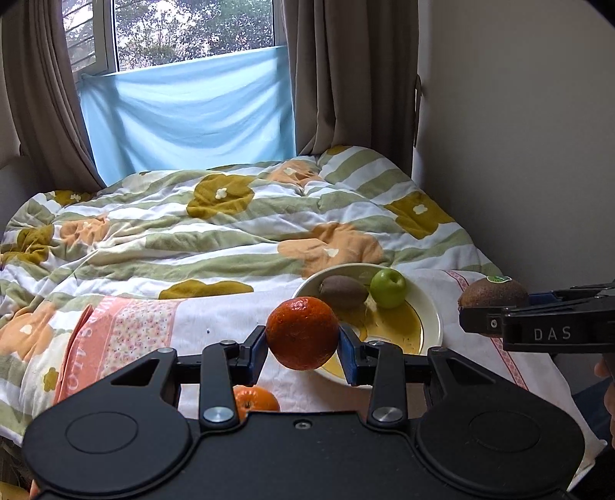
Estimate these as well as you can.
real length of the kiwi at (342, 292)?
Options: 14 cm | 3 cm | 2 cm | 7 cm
7 cm
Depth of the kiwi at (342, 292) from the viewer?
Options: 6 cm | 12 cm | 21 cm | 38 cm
38 cm
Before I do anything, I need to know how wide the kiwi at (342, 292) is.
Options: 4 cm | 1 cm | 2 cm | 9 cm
4 cm
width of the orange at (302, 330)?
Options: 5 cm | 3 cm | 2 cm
3 cm
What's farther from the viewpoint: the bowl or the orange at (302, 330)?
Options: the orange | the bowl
the bowl
